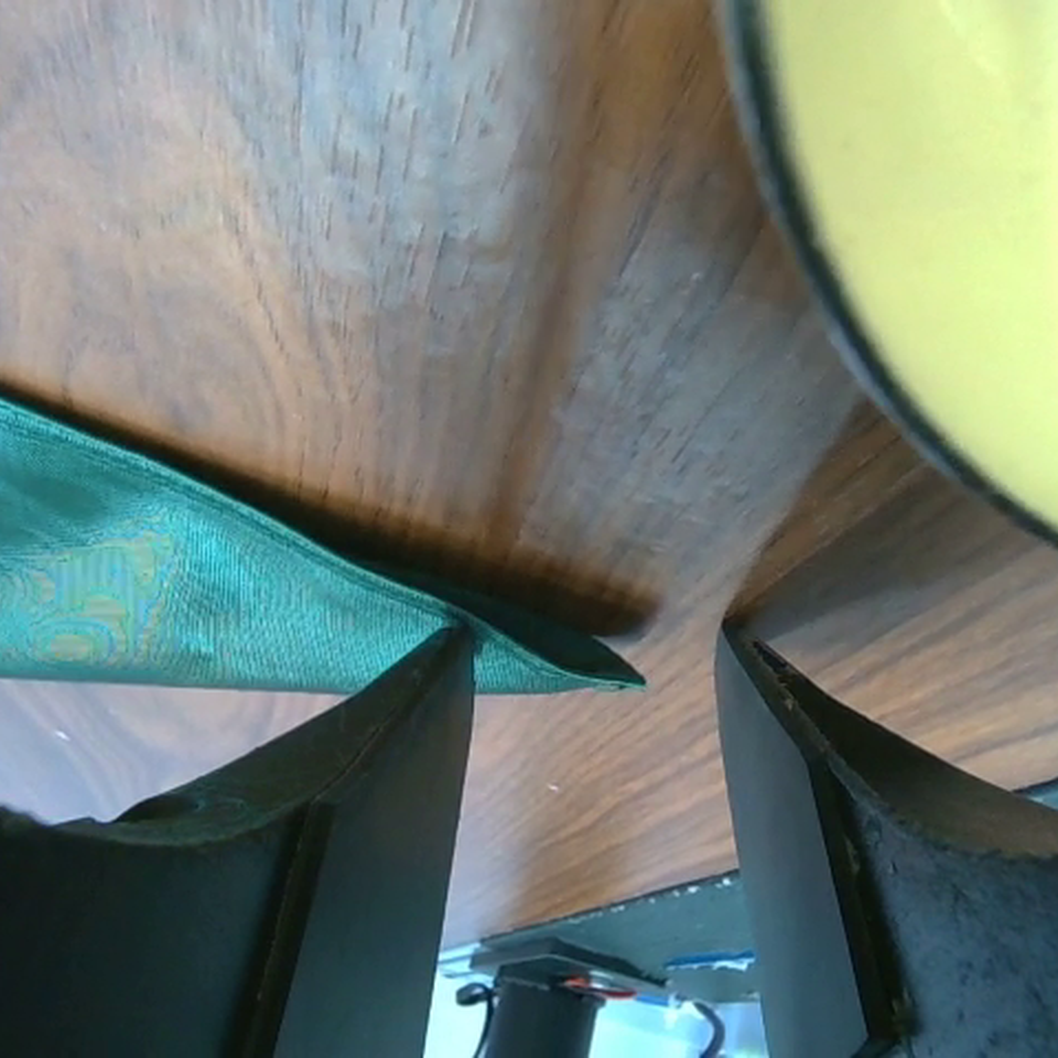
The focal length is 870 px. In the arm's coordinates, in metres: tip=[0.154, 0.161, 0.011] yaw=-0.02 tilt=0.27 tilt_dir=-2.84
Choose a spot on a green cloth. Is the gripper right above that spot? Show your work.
Green cloth: at (47, 552)
Going straight down, the gripper lands at: (603, 614)
Error right in the picture ≈ -0.112 m
Error up in the picture ≈ -0.008 m (measured in the arm's xy plane; from this camera angle, the point appears above the landing spot)
Picture right, in the arm's axes = (cos(yaw), sin(yaw)) = (cos(-0.02), sin(-0.02)) = (1.000, -0.020)
Picture up, in the arm's axes = (-sin(yaw), cos(yaw)) = (0.020, 1.000)
Move = error right · picture right + error up · picture up = -0.112 · (1.000, -0.020) + (-0.008) · (0.020, 1.000) = (-0.112, -0.006) m
Target = tip + move = (0.154, 0.161) + (-0.112, -0.006) = (0.042, 0.155) m
Length of the move = √((-0.112)² + (-0.006)²) = 0.112 m
Lined up (within 0.02 m)? 0.112 ≥ 0.02, so no
